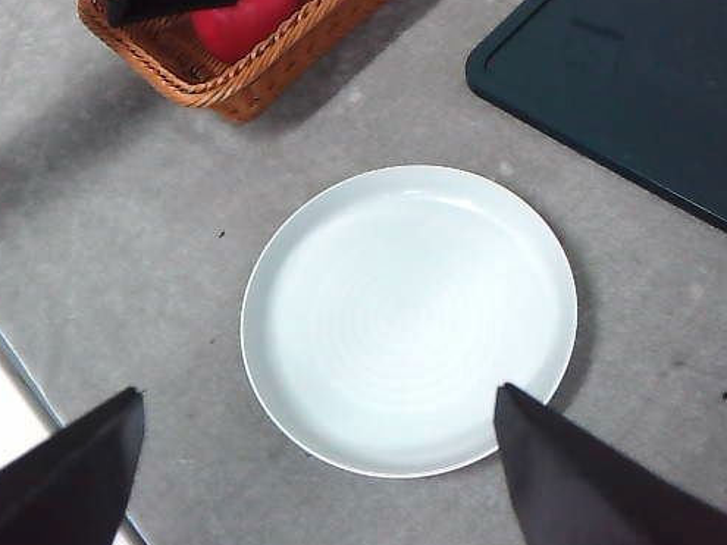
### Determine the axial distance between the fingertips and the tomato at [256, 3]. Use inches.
15.5

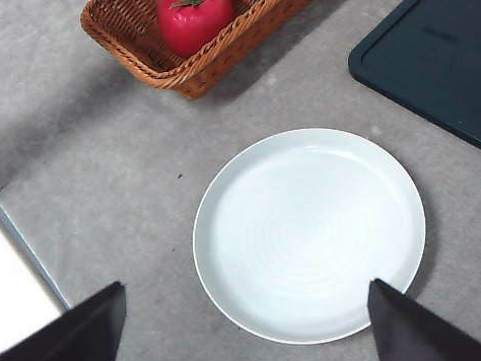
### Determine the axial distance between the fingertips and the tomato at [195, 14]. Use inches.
15.6

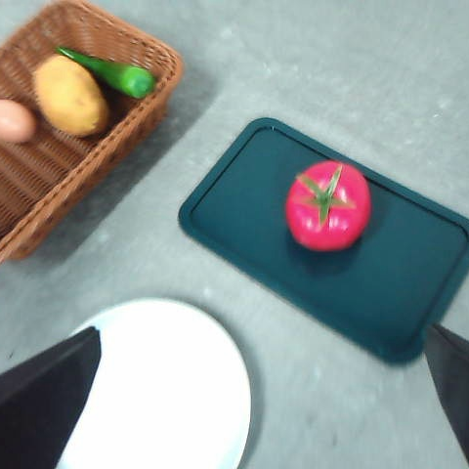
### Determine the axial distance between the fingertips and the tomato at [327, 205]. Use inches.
9.9

